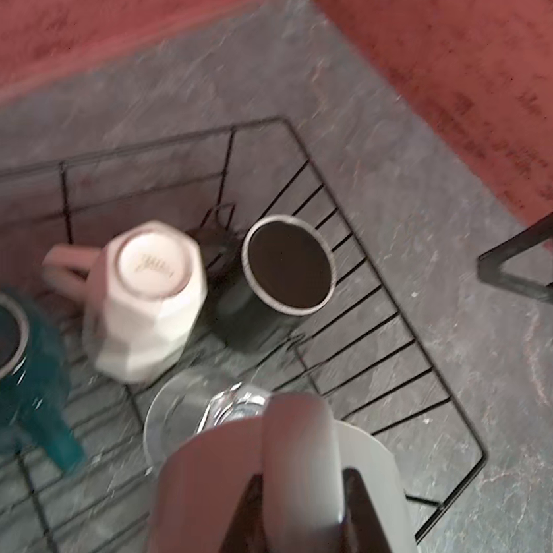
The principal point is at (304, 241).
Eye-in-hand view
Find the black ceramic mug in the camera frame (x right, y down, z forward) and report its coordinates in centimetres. (-1.8, 2.9, 32.9)
